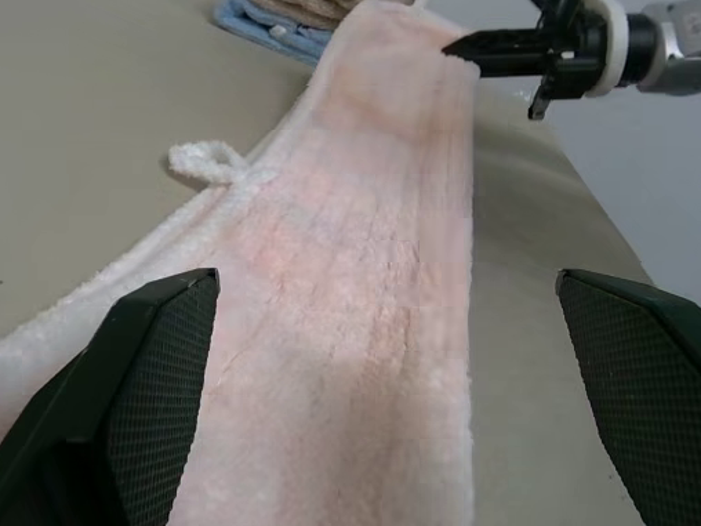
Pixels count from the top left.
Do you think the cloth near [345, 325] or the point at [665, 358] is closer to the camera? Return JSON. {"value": "point at [665, 358]"}
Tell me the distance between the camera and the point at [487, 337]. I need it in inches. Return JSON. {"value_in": 7.7}
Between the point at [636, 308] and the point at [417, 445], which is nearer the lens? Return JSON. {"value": "point at [636, 308]"}
